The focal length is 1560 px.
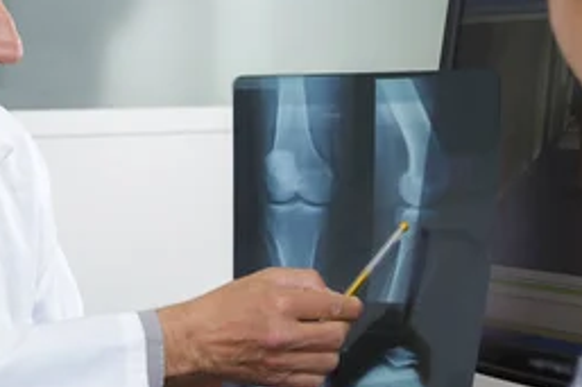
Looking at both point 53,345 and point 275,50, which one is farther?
point 275,50

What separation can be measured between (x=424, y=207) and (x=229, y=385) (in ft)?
0.78

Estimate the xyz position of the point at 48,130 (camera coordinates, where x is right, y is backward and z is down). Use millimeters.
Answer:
(-423, -2702, -111)

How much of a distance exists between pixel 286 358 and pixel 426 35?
1.98 meters

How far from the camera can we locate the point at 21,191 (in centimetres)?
174

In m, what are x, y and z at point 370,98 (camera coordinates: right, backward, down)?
(0.06, -1.27, -0.08)

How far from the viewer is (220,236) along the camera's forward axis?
295 centimetres

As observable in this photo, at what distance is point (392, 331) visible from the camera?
4.07 feet

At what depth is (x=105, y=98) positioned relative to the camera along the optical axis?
2.80m

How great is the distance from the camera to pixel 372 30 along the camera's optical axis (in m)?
3.11

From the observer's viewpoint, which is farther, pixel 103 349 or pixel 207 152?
pixel 207 152

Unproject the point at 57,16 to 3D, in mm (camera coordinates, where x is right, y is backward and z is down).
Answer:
(-412, -2728, -312)

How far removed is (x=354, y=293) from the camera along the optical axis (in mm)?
1264

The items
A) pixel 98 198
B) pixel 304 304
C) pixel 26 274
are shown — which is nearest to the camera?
pixel 304 304

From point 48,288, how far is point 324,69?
1393mm

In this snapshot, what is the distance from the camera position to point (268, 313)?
1.24 metres

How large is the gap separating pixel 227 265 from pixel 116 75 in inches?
16.8

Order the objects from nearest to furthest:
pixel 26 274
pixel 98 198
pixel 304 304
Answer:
pixel 304 304 → pixel 26 274 → pixel 98 198

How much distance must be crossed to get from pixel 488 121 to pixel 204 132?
1.70 metres

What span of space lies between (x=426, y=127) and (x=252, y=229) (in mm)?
188

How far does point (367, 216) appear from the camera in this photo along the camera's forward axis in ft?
4.15

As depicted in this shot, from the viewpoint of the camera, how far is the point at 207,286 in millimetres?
2957

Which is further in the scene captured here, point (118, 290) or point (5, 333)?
point (118, 290)
